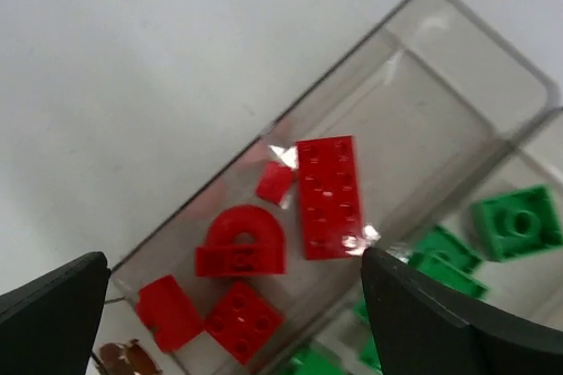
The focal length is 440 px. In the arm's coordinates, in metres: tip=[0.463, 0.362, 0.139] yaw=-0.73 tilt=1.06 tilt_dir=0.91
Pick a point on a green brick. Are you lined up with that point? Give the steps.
Green brick: at (518, 227)
Going straight down, the gripper lands at: (259, 267)
Offset right in the picture ≈ 0.128 m
Offset up in the picture ≈ 0.018 m
Picture right, in the arm's axes = (cos(yaw), sin(yaw)) = (cos(-0.73), sin(-0.73)) = (0.745, -0.667)
Picture up, in the arm's axes = (-sin(yaw), cos(yaw)) = (0.667, 0.745)
Move = offset right * picture right + offset up * picture up = 0.128 * (0.745, -0.667) + 0.018 * (0.667, 0.745) = (0.107, -0.072) m
Goal = tip + move = (0.463, 0.362) + (0.107, -0.072) = (0.570, 0.290) m
Distance to move = sqrt(0.107^2 + (-0.072)^2) = 0.129 m
Lined up (within 0.02 m)? 0.129 >= 0.02, so no
